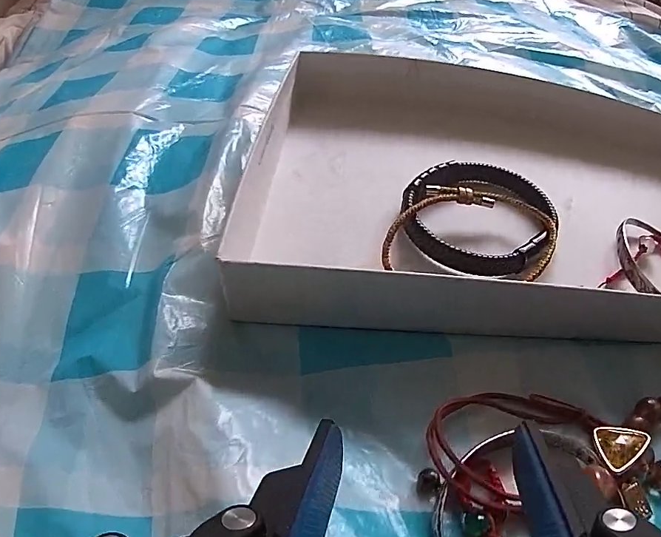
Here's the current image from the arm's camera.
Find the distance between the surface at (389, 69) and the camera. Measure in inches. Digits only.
10.7

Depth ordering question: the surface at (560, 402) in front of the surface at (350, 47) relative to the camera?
Yes

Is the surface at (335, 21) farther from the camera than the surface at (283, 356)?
Yes

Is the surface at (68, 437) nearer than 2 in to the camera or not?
No

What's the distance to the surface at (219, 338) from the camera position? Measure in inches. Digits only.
6.6

